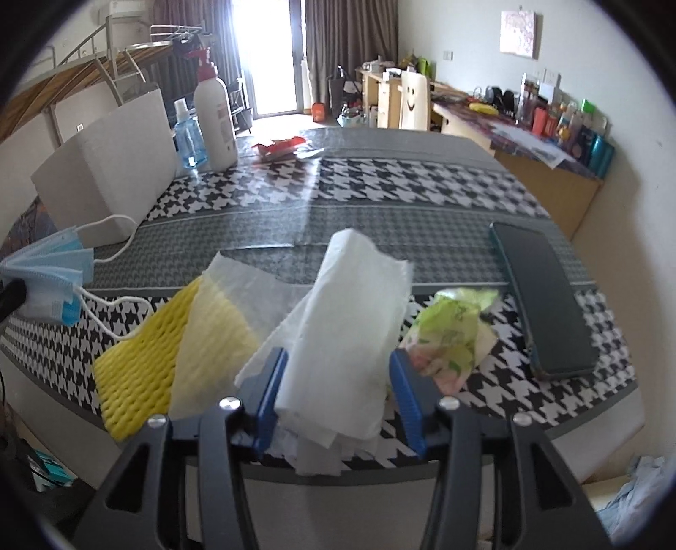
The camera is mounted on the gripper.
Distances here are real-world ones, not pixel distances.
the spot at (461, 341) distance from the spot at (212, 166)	392 mm
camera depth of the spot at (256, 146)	350 mm
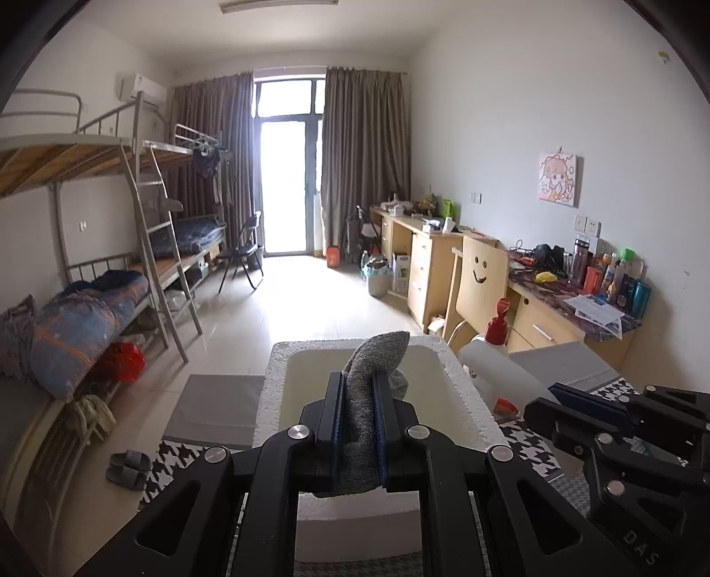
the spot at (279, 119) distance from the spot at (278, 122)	49 mm
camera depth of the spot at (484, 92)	1537 mm
